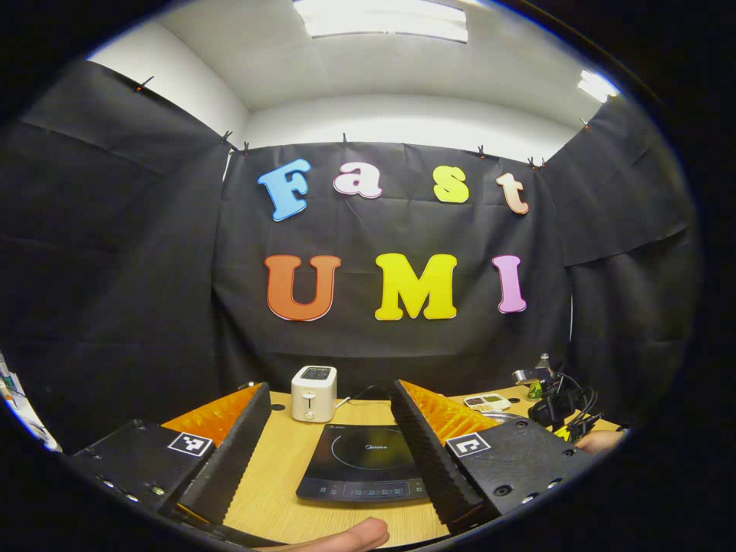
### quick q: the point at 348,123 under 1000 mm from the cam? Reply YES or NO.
NO

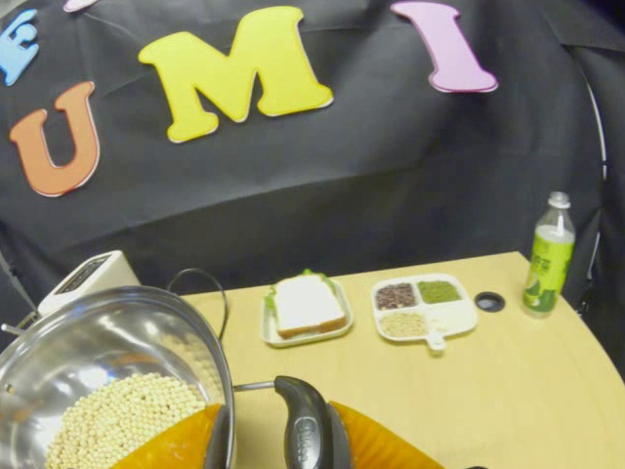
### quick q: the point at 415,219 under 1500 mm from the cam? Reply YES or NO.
YES

